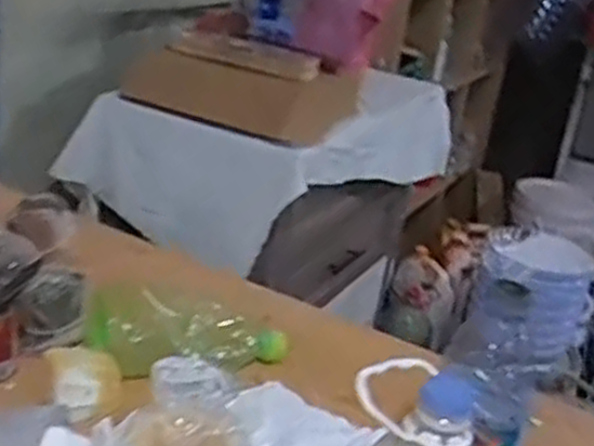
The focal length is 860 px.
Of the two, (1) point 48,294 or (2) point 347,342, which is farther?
(2) point 347,342

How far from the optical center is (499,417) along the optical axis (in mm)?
603

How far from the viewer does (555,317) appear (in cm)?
183.3

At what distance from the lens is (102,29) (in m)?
1.758

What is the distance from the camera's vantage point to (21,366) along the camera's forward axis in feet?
2.421

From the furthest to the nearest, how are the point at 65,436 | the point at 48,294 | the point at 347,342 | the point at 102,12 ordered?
the point at 102,12
the point at 347,342
the point at 48,294
the point at 65,436

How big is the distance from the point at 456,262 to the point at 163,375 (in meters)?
2.022

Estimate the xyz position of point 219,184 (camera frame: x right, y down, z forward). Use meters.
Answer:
(-0.126, -0.062, 1.380)

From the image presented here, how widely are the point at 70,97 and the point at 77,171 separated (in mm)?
439

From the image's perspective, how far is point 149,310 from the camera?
0.754 metres

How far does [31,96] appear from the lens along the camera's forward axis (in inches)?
76.26

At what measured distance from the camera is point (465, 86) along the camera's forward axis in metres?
2.867

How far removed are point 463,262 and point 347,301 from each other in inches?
24.26

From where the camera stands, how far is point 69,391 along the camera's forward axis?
2.232 feet

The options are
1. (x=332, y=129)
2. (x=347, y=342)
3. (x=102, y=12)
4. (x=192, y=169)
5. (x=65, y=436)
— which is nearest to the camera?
(x=65, y=436)

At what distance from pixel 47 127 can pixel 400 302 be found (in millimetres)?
985

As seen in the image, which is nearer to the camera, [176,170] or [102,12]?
[176,170]

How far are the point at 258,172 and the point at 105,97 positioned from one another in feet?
1.032

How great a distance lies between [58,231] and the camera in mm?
905

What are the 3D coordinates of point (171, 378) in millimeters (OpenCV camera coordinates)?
(-99, 122, 672)

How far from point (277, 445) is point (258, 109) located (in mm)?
856

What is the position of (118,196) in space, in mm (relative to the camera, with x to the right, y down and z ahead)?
(-317, -47, 1513)

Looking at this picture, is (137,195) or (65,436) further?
(137,195)
